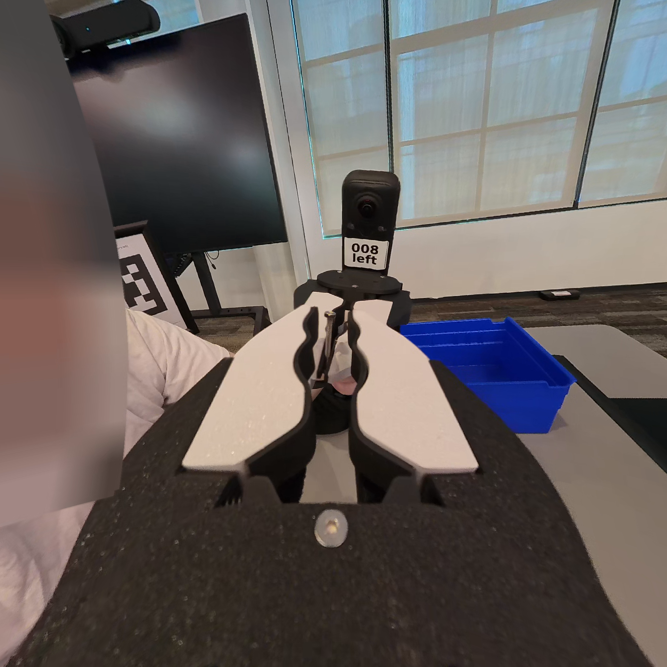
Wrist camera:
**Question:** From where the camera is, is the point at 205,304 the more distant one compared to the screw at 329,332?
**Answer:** Yes.

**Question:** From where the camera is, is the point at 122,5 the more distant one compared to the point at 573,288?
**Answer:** No.

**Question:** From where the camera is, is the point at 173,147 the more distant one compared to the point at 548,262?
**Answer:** No.

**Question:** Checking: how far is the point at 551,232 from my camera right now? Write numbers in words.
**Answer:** Two hundred fifty centimetres.

